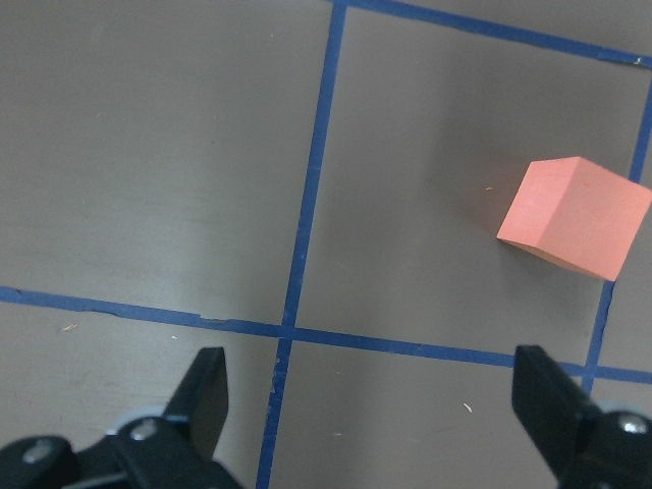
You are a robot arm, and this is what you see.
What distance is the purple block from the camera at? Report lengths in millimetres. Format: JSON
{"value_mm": null}
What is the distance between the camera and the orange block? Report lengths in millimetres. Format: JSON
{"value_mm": 297}
